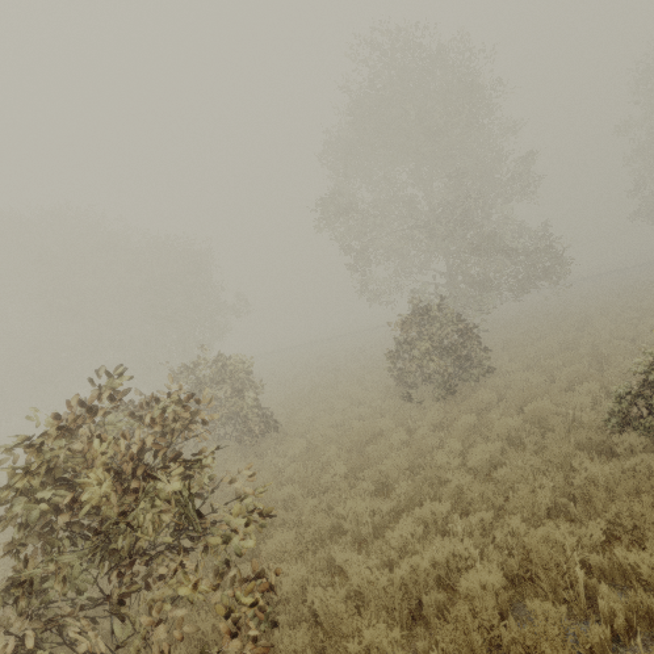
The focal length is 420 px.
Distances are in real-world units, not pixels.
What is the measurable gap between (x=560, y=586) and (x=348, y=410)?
31.5 ft

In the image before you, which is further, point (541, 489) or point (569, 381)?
point (569, 381)

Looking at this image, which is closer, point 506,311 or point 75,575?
point 75,575

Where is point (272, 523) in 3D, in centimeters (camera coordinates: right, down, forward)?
(-104, 380, 832)

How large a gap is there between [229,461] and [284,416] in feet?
15.7

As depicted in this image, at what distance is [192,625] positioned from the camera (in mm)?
4462

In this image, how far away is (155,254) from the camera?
34.4 m

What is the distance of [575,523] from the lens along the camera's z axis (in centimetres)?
649

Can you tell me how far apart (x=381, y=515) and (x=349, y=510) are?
710 mm

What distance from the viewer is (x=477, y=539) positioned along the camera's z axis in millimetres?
6238

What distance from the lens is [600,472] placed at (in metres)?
6.63

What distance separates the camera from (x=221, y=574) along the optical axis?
537 centimetres

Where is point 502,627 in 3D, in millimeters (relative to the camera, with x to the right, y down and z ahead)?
(1787, 3039, 4362)

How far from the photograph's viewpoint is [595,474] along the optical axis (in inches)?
264

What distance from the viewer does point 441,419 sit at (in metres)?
12.0

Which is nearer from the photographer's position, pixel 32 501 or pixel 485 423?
pixel 32 501

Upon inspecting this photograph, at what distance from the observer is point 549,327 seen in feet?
68.6

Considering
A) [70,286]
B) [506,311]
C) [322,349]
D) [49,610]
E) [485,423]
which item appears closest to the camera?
[49,610]

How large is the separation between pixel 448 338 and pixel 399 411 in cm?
291

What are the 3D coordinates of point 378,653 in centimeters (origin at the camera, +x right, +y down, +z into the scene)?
(53, 330, 439)

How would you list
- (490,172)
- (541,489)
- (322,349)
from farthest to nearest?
(322,349) → (490,172) → (541,489)

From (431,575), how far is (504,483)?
311cm
